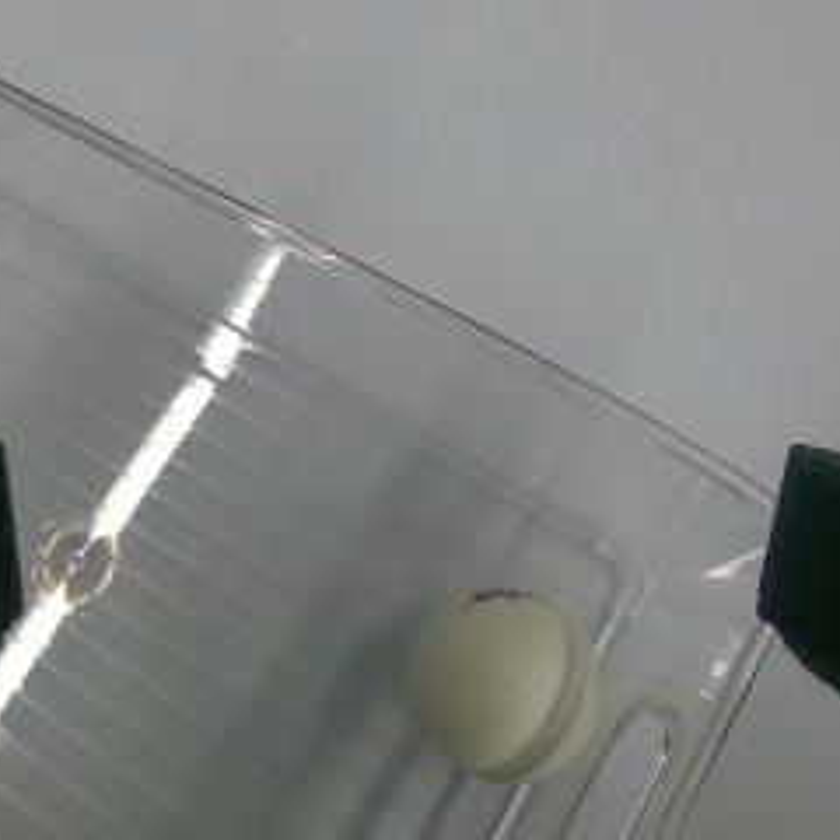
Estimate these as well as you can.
How wide is the egg, for grasping purposes? [centimetres] Reply in plain English.
3.7 centimetres or so.

Depth of the egg from the viewer? [centimetres] Reply in plain English.
Estimated at 14.8 centimetres.

